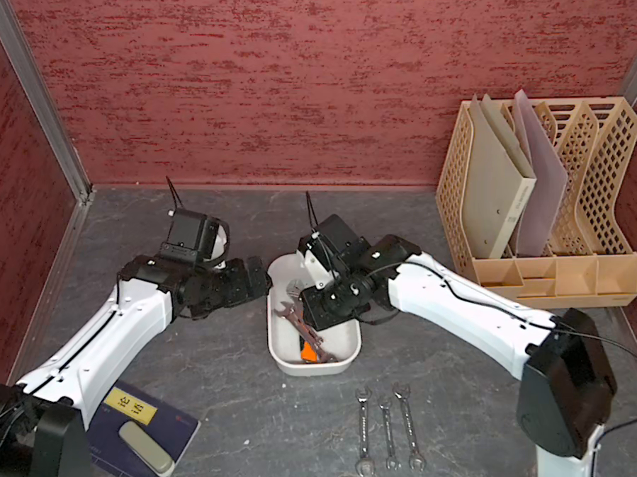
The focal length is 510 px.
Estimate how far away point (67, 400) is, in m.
0.447
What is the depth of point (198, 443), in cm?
85.7
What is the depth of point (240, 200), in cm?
121.0
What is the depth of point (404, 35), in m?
0.960
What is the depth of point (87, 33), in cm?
96.8
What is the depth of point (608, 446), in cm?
86.5
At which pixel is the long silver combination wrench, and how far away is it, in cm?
(364, 468), 83.1 cm
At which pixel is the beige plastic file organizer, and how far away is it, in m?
(588, 258), 0.995 m
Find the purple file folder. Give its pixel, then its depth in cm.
(536, 228), 100.8 cm
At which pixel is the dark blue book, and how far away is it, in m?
(167, 428), 0.866 m
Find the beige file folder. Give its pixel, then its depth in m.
(499, 190), 0.865 m
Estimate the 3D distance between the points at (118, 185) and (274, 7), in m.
0.594
